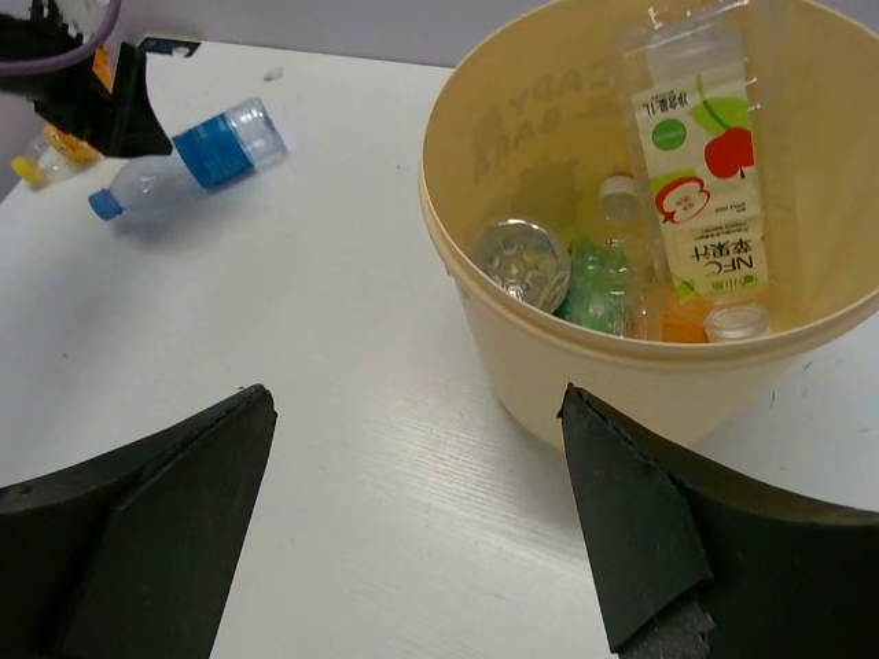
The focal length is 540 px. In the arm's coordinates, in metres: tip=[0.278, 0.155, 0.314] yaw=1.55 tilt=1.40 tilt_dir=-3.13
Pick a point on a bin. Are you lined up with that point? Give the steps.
Bin: pixel (523, 137)
Spot straight below the gripper: (498, 550)
Offset right in the image: about 0.041 m
Offset up in the image: about 0.248 m
Image right, in the arm's axes = (cos(yaw), sin(yaw)) = (cos(1.55), sin(1.55)) = (0.021, 1.000)
Image up, in the arm's axes = (-sin(yaw), cos(yaw)) = (-1.000, 0.021)
Move = offset right * image right + offset up * image up = 0.041 * (0.021, 1.000) + 0.248 * (-1.000, 0.021) = (-0.247, 0.046) m
Goal = tip + move = (0.278, 0.155) + (-0.247, 0.046) = (0.031, 0.201) m
Length of the move = sqrt((-0.247)^2 + 0.046^2) = 0.251 m
Lined up (within 0.02 m)? 0.251 >= 0.02, so no
